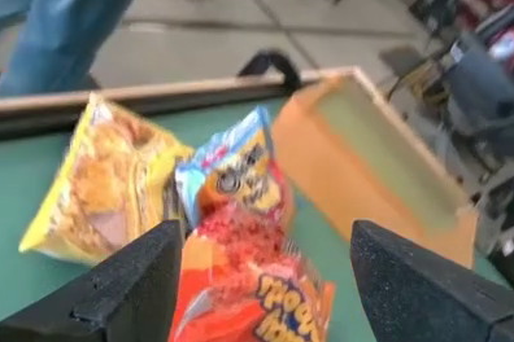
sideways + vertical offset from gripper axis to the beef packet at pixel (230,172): You'd move 0.4 inches left and 2.3 inches down.
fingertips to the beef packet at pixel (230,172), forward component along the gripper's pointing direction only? The beef packet at pixel (230,172): 7.8 inches.
